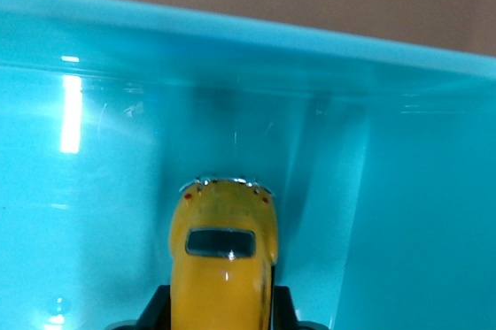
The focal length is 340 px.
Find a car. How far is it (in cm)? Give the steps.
Location: (223, 229)
Endpoints: (171, 280), (272, 283)
Span in pixels = sqrt((272 - 171)^2 + (283 - 280)^2) = 101 px
Actual span: about 4.0 cm
Distance from the camera = focal length * actual span / span in pixels = 340 * 4.0 / 101 = 13.5 cm
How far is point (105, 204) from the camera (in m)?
0.157
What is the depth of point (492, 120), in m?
0.125
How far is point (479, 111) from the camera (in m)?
0.131
